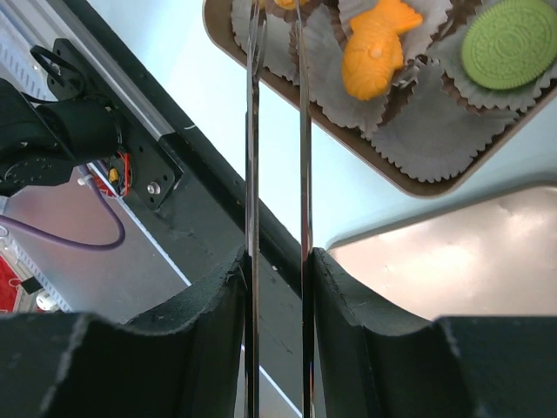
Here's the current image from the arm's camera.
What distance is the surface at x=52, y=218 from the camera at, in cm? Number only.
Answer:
53.2
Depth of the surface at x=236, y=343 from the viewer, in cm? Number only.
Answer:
10.4
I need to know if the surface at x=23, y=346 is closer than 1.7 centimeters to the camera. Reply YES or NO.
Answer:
NO
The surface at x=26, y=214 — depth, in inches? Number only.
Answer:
22.7
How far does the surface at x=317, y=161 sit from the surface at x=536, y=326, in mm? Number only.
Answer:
242
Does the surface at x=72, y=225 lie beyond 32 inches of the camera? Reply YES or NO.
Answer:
NO
